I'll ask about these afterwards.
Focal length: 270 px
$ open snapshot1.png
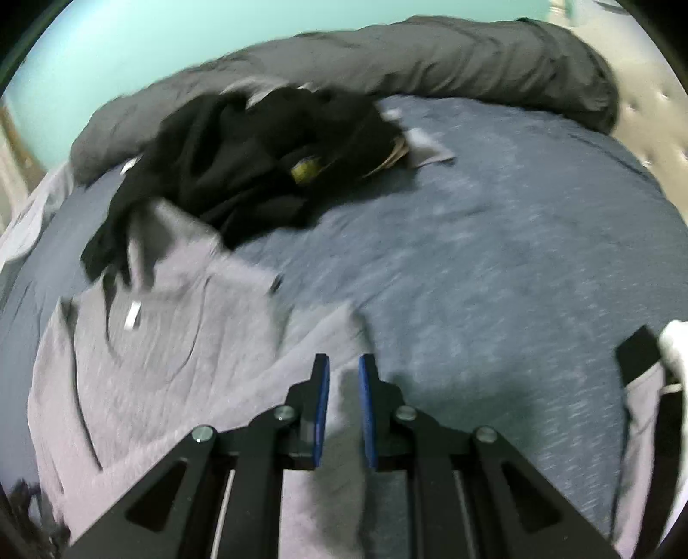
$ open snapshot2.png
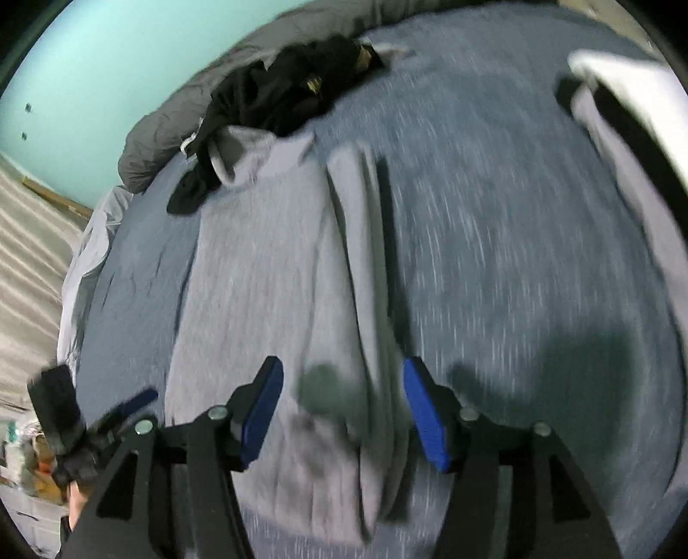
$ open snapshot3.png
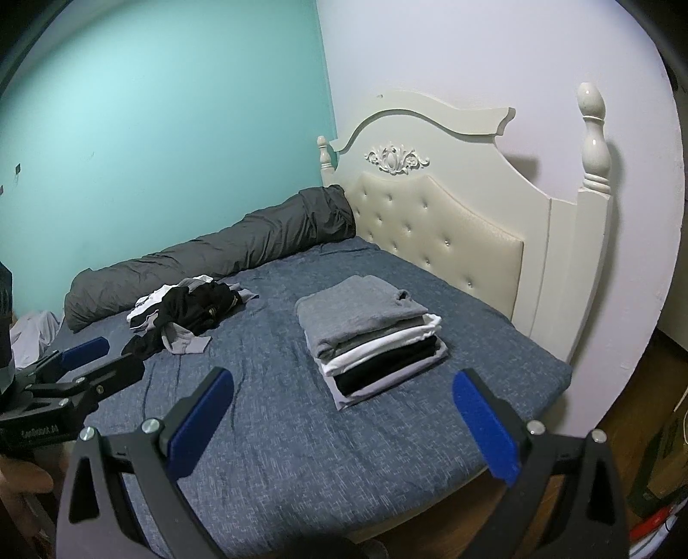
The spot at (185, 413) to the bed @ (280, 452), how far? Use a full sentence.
Measured point to point, the spot at (185, 413) and the bed @ (280, 452) are 40.2 cm apart.
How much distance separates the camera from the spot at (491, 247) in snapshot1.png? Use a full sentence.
Relative to the camera, the spot at (491, 247) in snapshot1.png sits at a depth of 20.0 cm.
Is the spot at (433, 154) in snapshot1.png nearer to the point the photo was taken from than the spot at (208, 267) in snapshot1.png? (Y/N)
N
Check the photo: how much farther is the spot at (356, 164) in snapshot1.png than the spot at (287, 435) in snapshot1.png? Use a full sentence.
The spot at (356, 164) in snapshot1.png is farther from the camera than the spot at (287, 435) in snapshot1.png by 15.4 cm.
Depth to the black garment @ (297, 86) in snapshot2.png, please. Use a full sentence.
The distance between the lens and the black garment @ (297, 86) in snapshot2.png is 28.7 cm.
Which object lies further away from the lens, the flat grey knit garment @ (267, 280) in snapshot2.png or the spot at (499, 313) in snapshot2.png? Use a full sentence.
Of the flat grey knit garment @ (267, 280) in snapshot2.png and the spot at (499, 313) in snapshot2.png, the camera is farther from the flat grey knit garment @ (267, 280) in snapshot2.png.
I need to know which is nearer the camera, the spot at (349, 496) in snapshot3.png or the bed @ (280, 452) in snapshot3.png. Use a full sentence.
Between the spot at (349, 496) in snapshot3.png and the bed @ (280, 452) in snapshot3.png, the one that comes first in depth is the spot at (349, 496) in snapshot3.png.
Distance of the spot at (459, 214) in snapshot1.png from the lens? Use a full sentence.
Seen from the camera, the spot at (459, 214) in snapshot1.png lies at a depth of 22.5 cm.
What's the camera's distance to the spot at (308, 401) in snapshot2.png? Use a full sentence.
The camera is separated from the spot at (308, 401) in snapshot2.png by 14.1 cm.
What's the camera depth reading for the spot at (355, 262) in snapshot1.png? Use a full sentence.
From the lens, the spot at (355, 262) in snapshot1.png is about 21.0 cm away.
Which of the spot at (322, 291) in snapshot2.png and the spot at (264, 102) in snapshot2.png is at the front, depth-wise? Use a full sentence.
The nearer to the camera, of the spot at (322, 291) in snapshot2.png and the spot at (264, 102) in snapshot2.png, is the spot at (322, 291) in snapshot2.png.
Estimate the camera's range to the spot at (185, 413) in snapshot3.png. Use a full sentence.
The distance from the camera to the spot at (185, 413) in snapshot3.png comes out to 7.4 cm.
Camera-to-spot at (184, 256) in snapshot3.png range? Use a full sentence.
The spot at (184, 256) in snapshot3.png lies at roughly 111.2 cm from the camera.
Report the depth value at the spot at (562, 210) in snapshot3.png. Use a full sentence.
Measured from the camera, the spot at (562, 210) in snapshot3.png is 33.5 cm away.
